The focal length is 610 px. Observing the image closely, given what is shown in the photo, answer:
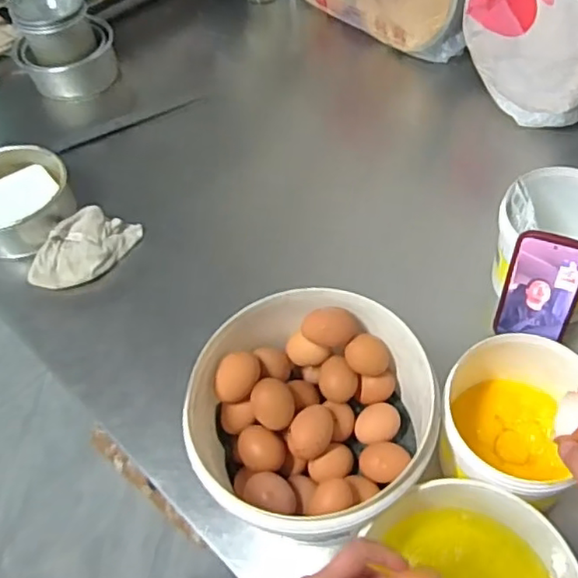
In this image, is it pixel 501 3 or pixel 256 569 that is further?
pixel 501 3

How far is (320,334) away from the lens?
0.64 m

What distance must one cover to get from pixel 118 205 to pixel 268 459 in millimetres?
484

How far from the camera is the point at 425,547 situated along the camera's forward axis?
58.1 centimetres

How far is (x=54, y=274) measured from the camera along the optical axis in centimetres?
87.1

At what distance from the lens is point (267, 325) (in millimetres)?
658

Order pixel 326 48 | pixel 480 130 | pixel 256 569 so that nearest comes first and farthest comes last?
pixel 256 569, pixel 480 130, pixel 326 48

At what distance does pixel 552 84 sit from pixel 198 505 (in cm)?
75.9

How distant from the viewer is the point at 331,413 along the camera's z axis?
2.132 feet

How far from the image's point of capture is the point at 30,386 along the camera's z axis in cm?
171.6

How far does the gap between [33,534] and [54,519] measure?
5.0cm

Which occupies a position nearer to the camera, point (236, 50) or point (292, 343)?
point (292, 343)

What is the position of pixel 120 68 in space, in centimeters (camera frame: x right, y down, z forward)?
(-29.7, -39.7, 114.1)

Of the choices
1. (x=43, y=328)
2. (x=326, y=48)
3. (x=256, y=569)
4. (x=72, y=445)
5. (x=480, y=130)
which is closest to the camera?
(x=256, y=569)

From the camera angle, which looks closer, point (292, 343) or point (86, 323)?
point (292, 343)

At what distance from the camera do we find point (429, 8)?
3.281 feet

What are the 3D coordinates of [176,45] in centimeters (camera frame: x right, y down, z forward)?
(-22.0, -49.1, 126.1)

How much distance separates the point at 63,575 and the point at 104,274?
899 mm

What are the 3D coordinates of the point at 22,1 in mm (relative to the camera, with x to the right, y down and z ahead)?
(-417, -459, 1030)

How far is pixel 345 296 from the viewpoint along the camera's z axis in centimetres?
63.3

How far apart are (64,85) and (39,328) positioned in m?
0.49

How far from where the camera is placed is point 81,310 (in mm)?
849

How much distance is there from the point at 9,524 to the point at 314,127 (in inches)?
44.41
